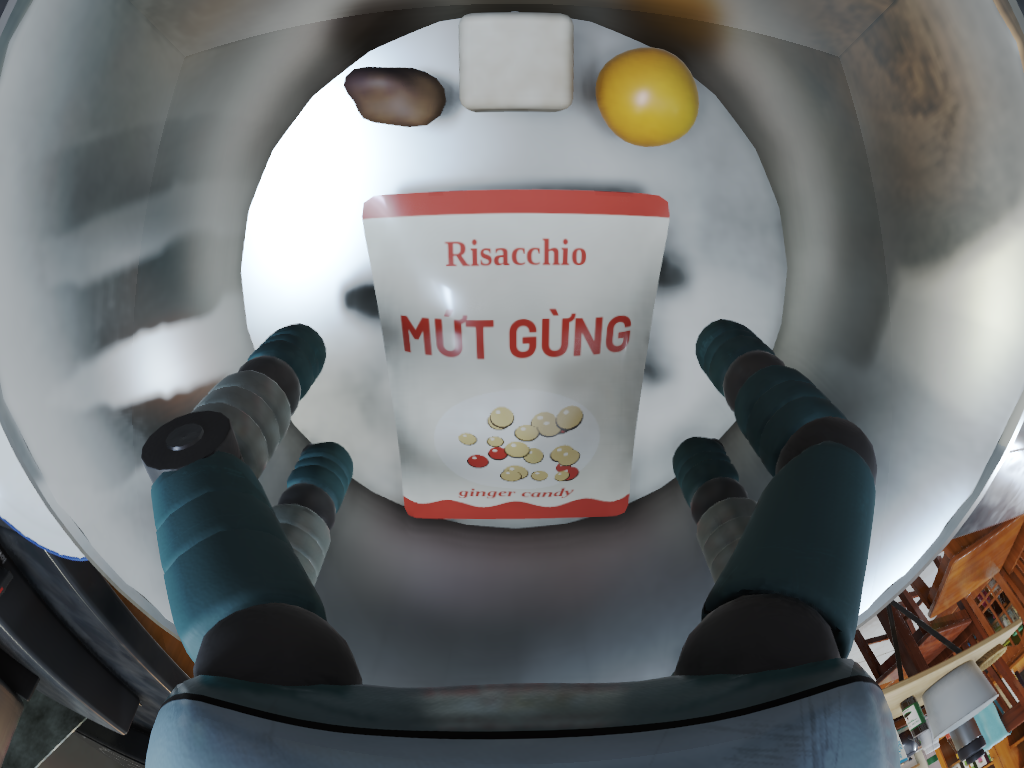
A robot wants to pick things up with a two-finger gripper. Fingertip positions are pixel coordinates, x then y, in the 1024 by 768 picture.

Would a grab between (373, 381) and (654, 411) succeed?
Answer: Yes

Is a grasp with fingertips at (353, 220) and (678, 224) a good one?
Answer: No

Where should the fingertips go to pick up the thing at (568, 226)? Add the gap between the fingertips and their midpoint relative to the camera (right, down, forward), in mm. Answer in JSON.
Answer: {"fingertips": [[371, 373], [662, 372]], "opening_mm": 90, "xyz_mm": [2, -3, 145]}

